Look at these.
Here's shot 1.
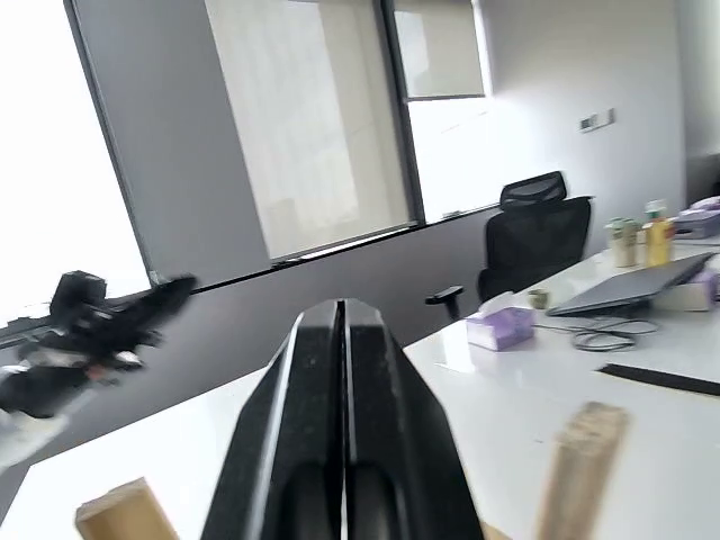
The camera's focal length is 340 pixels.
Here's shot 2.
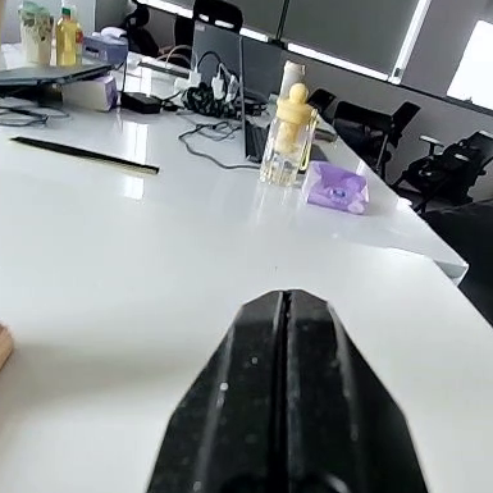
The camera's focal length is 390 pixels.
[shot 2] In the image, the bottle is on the left.
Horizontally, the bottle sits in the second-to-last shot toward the right.
